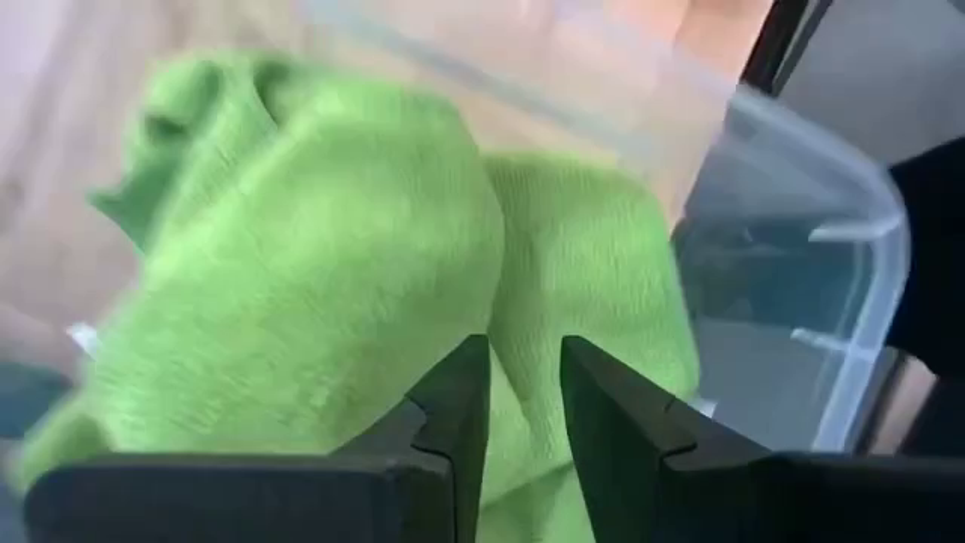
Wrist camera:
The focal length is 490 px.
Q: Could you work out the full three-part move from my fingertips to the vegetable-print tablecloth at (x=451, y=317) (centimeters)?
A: not in this picture
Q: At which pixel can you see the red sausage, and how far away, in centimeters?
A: no red sausage visible
